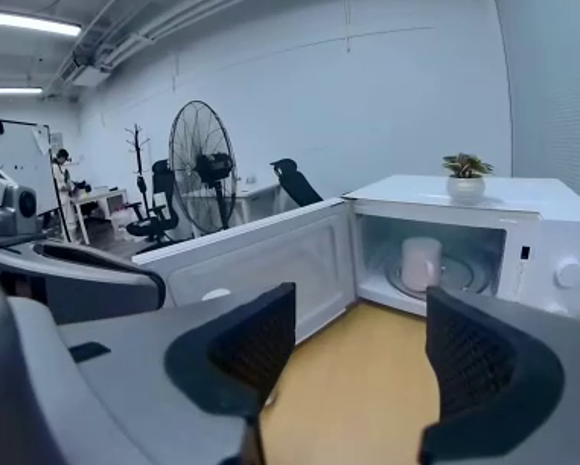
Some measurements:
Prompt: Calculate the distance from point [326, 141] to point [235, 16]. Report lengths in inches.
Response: 78.2 in

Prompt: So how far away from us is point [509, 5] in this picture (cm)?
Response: 59.5 cm

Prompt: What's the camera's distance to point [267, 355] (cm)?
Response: 8.8 cm

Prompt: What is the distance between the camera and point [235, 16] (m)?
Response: 2.067 m

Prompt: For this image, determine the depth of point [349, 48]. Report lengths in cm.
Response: 165.6 cm

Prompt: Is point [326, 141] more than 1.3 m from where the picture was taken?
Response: yes

